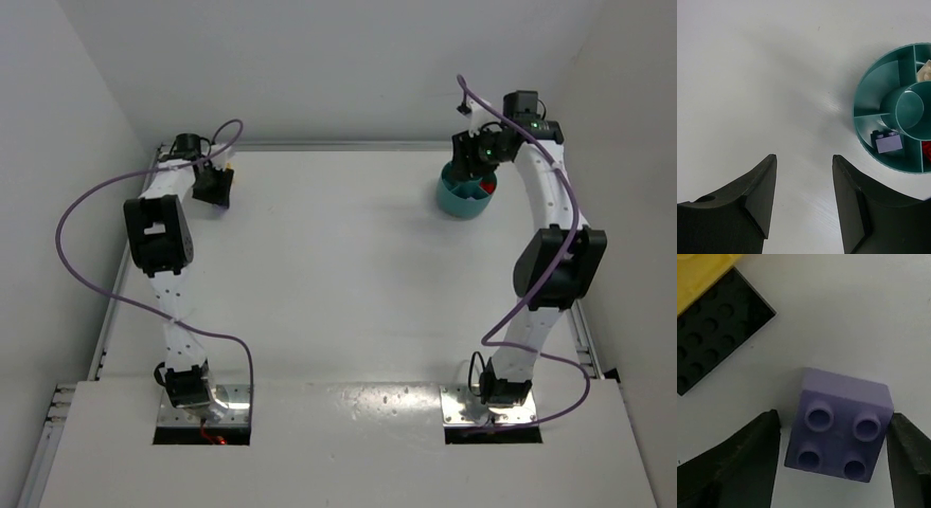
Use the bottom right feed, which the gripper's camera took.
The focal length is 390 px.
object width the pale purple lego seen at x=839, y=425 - 0.030 meters
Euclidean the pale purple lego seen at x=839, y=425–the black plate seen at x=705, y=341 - 0.055 meters
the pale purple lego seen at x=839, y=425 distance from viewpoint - 0.132 meters
